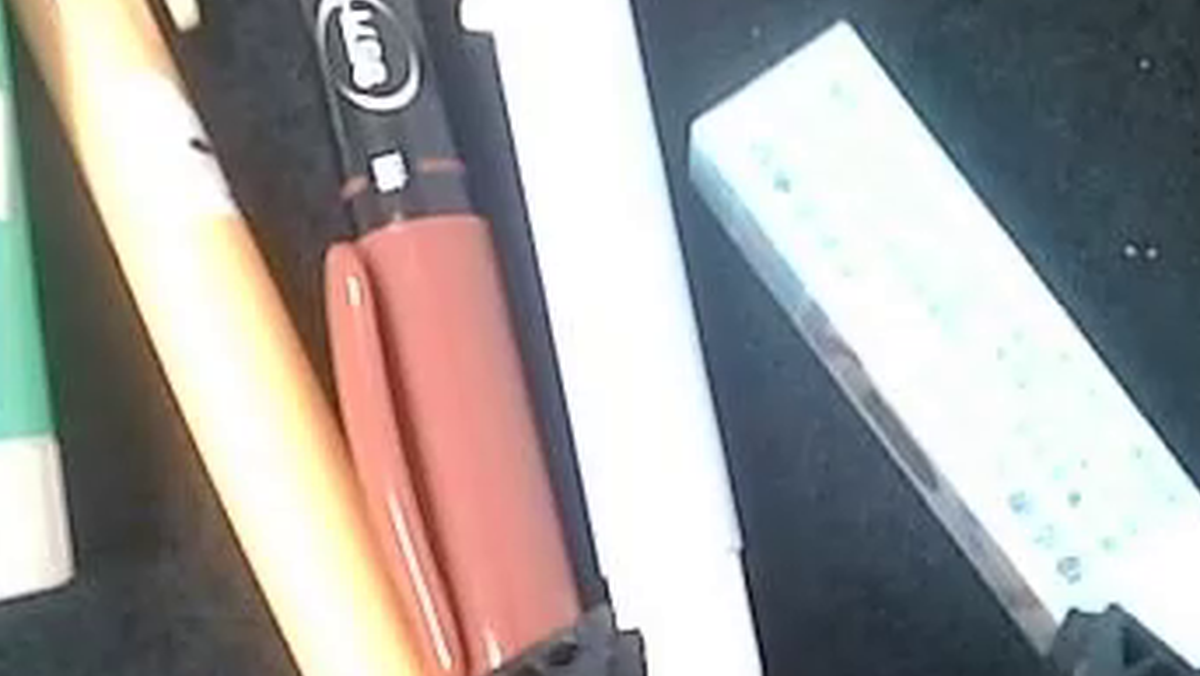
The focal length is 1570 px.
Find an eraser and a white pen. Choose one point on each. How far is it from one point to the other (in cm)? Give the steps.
Eraser: pixel (981, 348), depth ≈ 14.3 cm
White pen: pixel (572, 155), depth ≈ 14.2 cm
Offset in the image plane ≈ 4.1 cm
Depth offset = 14.3 − 14.2 = 0.1 cm
Total distance = √(offset in the image plane² + depth offset²) = √(4.1² + 0.1²) = 4.1 cm
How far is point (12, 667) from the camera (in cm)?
14.7
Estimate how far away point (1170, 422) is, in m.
0.156
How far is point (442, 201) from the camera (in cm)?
14.5
